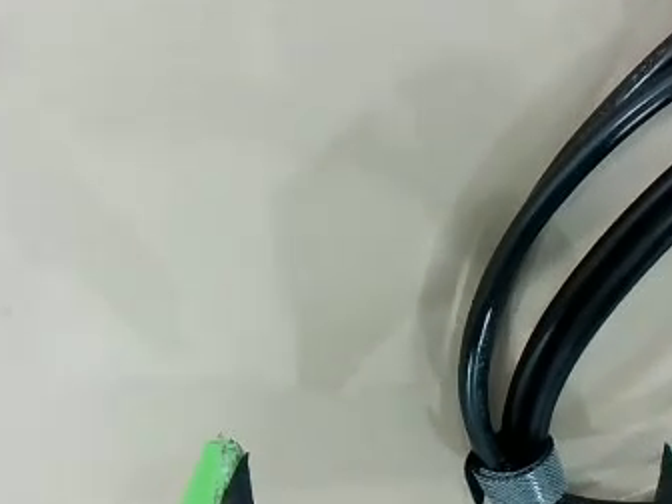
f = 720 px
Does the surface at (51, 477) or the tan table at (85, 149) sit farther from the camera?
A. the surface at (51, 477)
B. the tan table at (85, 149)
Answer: A.
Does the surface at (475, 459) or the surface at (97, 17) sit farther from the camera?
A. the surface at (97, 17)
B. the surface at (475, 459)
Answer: B.
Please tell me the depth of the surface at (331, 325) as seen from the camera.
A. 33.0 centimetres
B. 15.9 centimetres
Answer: B.
